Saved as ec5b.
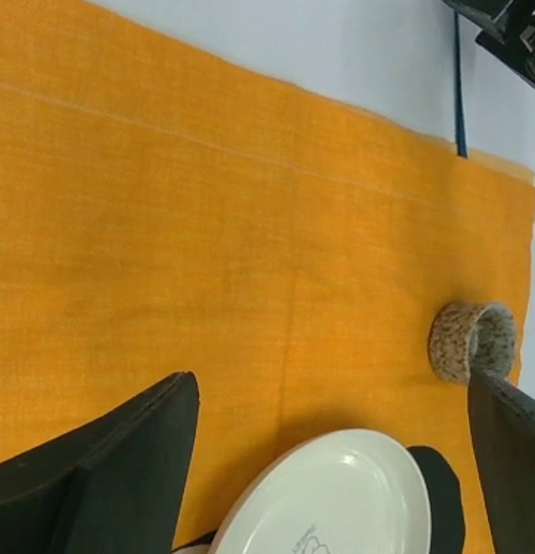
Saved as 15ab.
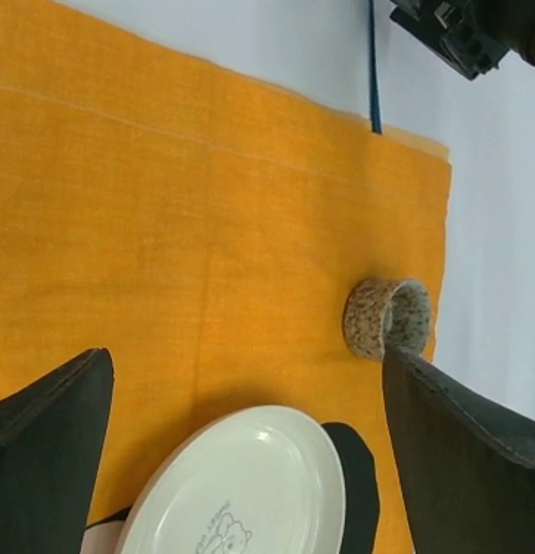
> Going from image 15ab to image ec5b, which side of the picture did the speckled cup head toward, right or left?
right
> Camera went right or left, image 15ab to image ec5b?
left
